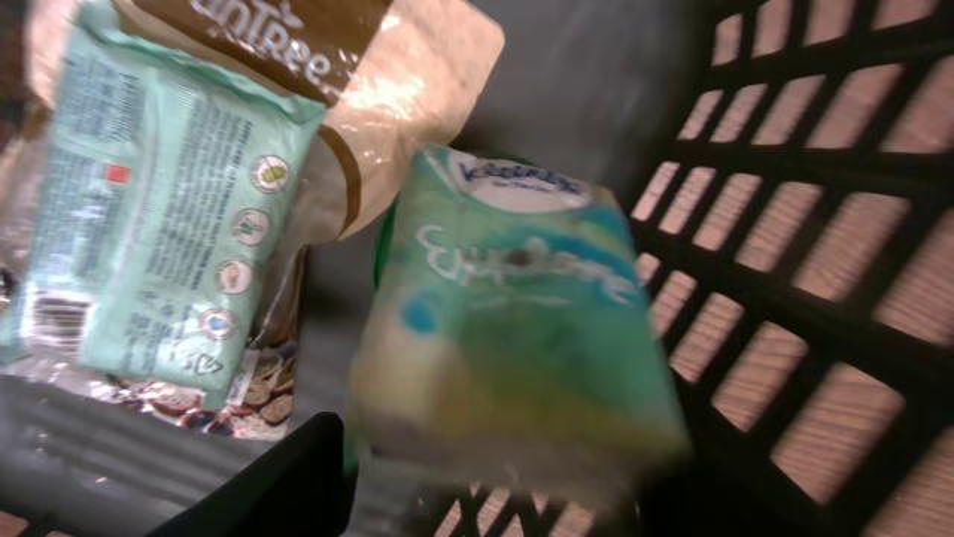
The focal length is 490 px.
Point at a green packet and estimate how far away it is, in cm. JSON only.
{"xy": [181, 142], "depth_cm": 15.6}
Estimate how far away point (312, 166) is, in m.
0.181
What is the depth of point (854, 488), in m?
0.089
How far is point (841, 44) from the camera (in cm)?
13.1
